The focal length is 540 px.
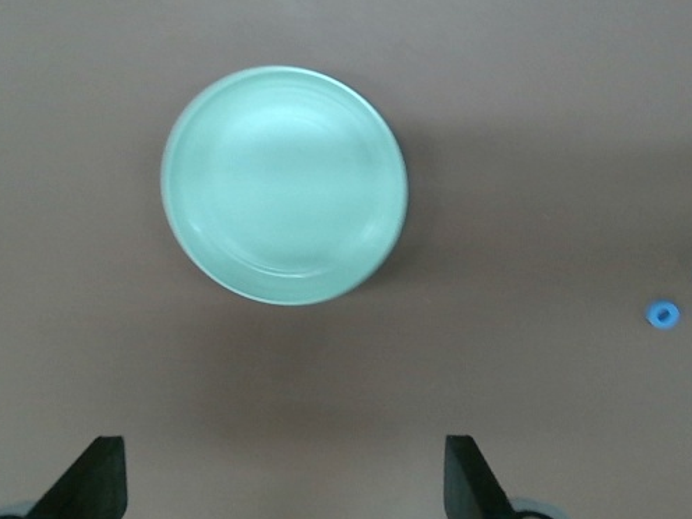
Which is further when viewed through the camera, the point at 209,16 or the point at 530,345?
the point at 530,345

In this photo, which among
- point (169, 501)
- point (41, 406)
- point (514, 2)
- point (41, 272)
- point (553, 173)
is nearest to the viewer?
point (514, 2)

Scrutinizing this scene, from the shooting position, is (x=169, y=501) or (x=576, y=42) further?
(x=169, y=501)

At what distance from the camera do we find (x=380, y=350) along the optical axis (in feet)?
1.681

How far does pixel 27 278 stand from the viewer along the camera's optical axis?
49.5 cm

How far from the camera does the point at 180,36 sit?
1.369 feet

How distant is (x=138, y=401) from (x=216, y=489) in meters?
0.130

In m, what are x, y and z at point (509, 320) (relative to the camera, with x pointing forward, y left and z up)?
(0.498, -0.148, -0.055)

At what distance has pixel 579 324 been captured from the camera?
49.7 cm

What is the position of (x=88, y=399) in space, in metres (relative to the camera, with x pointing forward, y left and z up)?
(0.542, 0.263, -0.143)

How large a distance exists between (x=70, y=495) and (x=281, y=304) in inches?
13.96

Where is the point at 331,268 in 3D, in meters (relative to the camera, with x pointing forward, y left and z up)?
(0.471, 0.013, -0.008)

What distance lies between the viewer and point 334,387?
1.732 feet

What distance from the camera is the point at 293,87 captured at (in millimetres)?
419

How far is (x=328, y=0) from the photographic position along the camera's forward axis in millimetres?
406

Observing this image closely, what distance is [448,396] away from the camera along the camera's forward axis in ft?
1.732

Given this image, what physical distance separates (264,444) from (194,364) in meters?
0.112

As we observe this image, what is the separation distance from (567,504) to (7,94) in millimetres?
658

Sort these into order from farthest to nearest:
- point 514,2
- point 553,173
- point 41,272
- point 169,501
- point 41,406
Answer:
point 169,501
point 41,406
point 41,272
point 553,173
point 514,2

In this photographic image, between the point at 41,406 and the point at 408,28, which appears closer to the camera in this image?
the point at 408,28

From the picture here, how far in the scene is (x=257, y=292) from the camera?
1.545ft

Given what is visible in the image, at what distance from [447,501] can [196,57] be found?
383mm

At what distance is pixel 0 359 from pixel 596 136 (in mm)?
590
